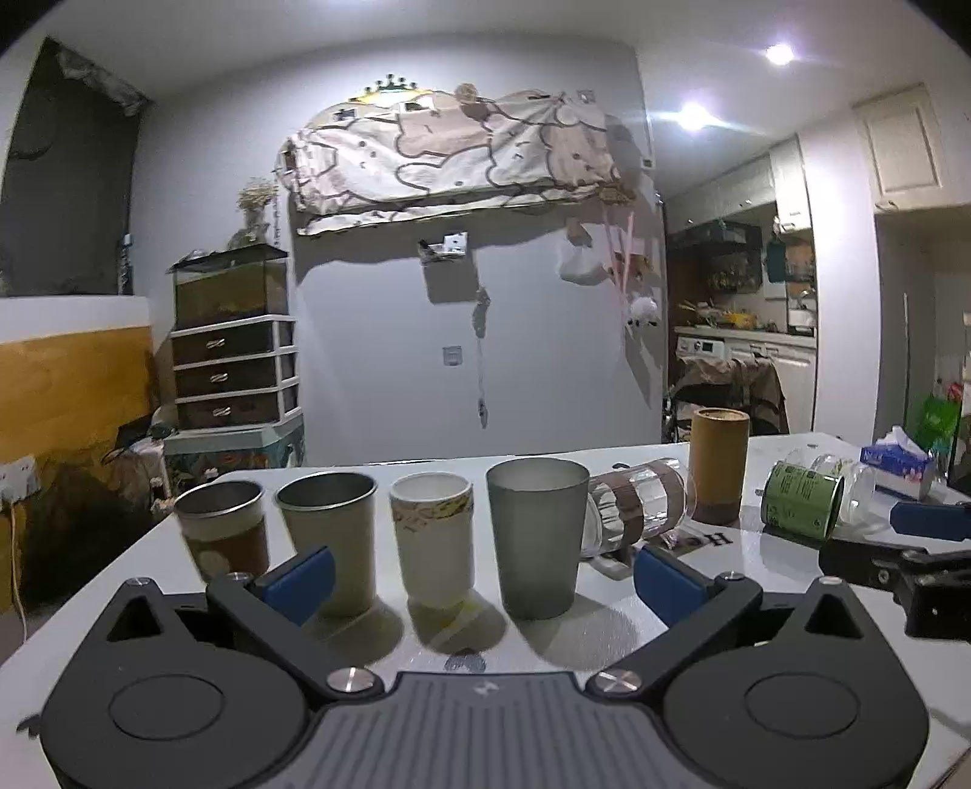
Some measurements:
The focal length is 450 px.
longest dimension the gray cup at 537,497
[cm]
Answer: 12.6
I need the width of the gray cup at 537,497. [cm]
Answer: 6.3
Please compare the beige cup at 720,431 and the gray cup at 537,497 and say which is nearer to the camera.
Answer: gray cup
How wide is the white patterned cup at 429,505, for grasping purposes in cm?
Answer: 5.5
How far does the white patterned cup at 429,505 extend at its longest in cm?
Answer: 10.8
